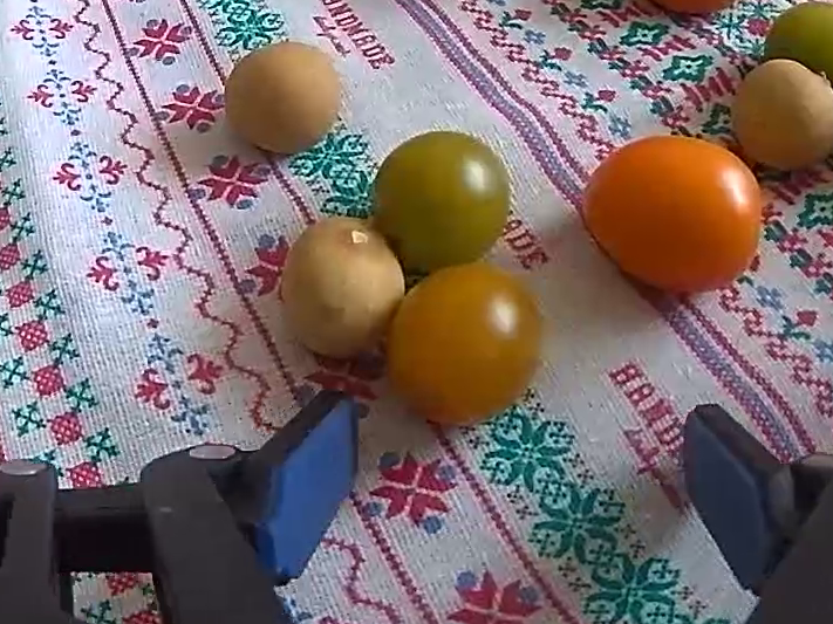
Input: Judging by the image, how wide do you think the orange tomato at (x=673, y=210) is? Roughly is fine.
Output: approximately 0.04 meters
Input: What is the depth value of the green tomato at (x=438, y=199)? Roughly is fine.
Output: approximately 0.17 meters
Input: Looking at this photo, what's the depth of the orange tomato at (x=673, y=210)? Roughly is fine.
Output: approximately 0.18 meters
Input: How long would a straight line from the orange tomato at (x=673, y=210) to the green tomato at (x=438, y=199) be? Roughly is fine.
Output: approximately 0.05 meters
